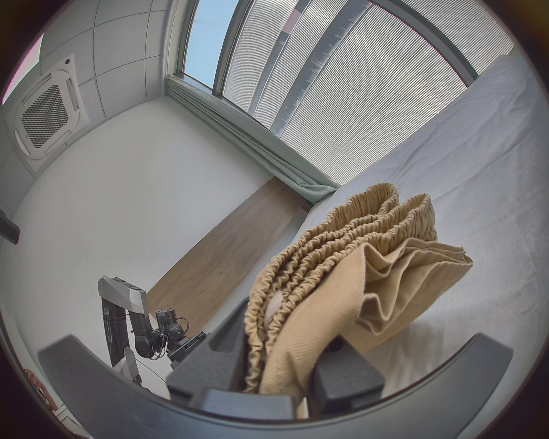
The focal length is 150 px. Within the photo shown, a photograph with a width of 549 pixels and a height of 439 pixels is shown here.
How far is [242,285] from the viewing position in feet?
3.011

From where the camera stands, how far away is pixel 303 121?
40.04 inches

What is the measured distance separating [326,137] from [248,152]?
2.297ft

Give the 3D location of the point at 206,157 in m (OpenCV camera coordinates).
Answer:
(-0.630, -0.580, 1.257)

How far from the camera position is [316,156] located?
1.135m

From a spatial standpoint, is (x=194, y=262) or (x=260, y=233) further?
(x=260, y=233)

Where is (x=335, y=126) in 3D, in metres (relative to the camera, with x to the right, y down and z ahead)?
(0.442, -0.673, 0.912)

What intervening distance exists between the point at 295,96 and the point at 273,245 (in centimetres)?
116.7

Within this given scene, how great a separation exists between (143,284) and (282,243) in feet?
3.332

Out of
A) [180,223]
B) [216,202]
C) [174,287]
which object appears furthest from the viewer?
[216,202]

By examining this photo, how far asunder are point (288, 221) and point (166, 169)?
1.149m

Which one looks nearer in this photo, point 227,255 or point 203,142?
point 227,255

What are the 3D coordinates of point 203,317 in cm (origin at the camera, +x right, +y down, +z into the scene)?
(-42.1, 58.1, 73.8)

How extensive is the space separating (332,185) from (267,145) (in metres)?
0.642

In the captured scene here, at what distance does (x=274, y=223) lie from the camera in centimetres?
119.2

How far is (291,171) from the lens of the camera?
123.6 centimetres

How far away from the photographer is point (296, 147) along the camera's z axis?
118.3 centimetres

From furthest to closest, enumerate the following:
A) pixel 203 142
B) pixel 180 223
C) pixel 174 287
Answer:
pixel 203 142
pixel 180 223
pixel 174 287

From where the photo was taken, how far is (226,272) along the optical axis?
0.909m

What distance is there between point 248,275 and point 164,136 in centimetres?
157.2

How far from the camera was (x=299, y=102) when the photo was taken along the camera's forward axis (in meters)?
0.943

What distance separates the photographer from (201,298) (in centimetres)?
78.4
